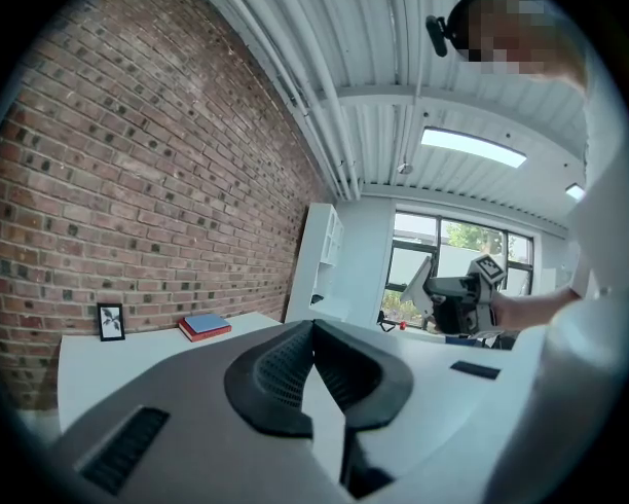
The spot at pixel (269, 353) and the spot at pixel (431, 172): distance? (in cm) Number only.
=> 298.1
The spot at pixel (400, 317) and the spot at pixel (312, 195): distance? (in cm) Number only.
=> 277.5
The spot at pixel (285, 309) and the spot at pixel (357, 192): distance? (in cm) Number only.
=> 213.7
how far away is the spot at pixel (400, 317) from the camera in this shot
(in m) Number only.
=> 2.730
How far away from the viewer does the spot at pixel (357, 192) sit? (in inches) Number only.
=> 98.6
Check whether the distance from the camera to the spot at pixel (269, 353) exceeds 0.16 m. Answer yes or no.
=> no
